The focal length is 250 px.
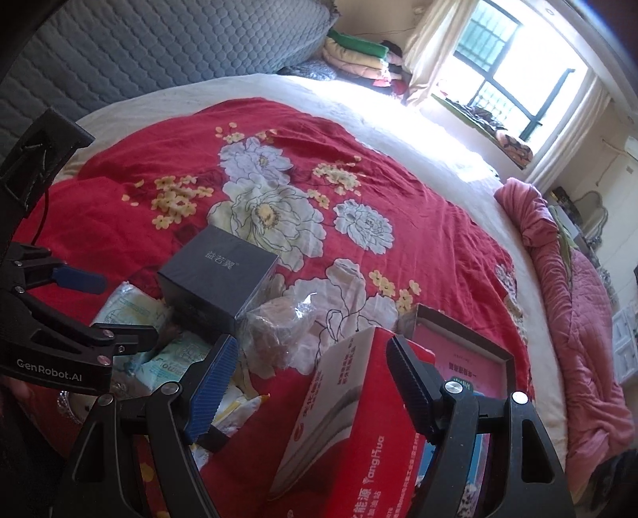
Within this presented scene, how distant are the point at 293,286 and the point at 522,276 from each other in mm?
687

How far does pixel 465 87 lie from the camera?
2.030m

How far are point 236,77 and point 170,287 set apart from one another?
35.71 inches

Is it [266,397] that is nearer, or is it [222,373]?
[222,373]

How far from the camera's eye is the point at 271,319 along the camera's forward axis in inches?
7.05

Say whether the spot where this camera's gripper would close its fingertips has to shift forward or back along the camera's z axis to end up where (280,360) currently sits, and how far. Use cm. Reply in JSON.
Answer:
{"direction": "forward", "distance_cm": 5.8}

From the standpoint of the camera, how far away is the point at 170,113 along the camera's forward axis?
1.294ft

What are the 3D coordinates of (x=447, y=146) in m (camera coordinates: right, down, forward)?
(0.722, -0.684, 1.061)

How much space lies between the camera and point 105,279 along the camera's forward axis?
161 millimetres

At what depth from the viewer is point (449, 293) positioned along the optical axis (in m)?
0.340

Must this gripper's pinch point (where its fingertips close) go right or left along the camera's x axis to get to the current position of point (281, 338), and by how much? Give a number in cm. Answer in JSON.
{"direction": "left", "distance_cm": 2.5}

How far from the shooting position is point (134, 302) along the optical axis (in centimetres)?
15.8

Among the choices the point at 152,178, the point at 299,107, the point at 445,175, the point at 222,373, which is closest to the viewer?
the point at 222,373

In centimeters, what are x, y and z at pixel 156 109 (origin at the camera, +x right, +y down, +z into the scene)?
(-36.6, -37.9, 38.8)

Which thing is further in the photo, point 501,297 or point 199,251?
point 501,297

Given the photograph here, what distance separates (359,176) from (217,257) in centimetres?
35.7

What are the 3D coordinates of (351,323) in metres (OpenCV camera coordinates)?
(0.039, 0.053, 0.252)

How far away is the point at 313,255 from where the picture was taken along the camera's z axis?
292mm

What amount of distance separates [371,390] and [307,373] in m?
0.086

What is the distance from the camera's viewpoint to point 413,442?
0.402 ft

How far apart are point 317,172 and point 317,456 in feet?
1.347

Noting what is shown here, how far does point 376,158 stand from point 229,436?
0.561 m

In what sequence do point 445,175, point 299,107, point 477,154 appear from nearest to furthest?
point 299,107 → point 445,175 → point 477,154

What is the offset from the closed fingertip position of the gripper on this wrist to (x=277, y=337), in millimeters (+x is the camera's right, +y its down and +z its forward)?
(-28, 10, 44)

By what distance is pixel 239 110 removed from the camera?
0.442m

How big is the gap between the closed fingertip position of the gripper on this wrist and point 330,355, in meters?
0.070

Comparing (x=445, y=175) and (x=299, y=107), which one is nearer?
(x=299, y=107)
